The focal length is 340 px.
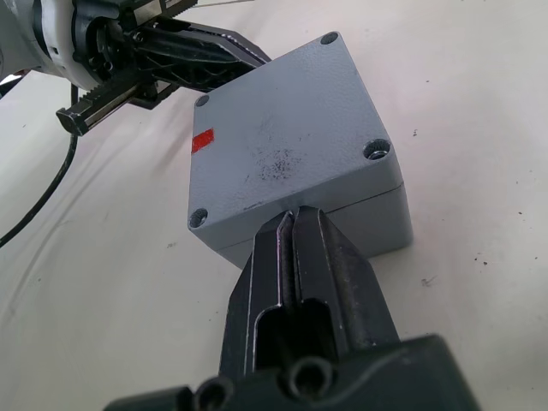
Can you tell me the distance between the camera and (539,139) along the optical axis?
142 millimetres

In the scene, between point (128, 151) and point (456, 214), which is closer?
point (456, 214)

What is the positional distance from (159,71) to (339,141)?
0.123m

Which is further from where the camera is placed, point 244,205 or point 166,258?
point 166,258

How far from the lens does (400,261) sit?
123 millimetres

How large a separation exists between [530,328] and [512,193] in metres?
0.051

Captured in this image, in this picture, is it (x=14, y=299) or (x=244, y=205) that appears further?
(x=14, y=299)

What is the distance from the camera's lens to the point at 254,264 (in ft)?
0.258

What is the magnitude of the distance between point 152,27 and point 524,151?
0.596 feet

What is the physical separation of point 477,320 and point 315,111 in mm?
86

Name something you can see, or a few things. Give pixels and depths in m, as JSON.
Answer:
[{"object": "lid", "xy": [287, 128], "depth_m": 0.113}]

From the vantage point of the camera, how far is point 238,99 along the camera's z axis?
0.133m

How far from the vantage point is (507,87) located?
164 millimetres

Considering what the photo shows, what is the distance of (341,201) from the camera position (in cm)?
10.0

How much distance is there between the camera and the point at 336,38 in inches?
5.02

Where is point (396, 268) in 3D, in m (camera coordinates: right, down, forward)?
(0.045, 0.024, 0.122)

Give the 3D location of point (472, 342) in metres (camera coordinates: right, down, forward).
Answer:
(0.063, 0.044, 0.105)

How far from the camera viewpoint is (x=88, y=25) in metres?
0.172
